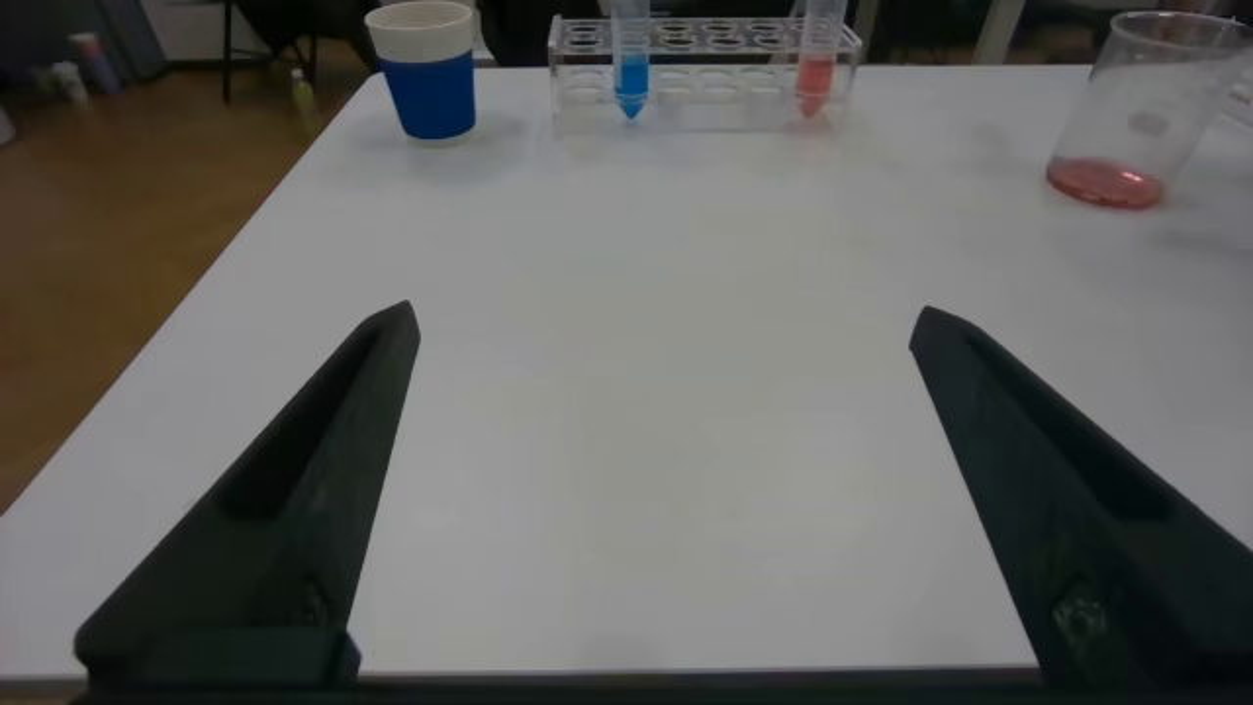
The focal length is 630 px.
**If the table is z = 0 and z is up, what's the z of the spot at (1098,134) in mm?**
48

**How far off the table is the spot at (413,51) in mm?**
76

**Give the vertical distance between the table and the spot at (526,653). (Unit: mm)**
0

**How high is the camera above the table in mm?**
221

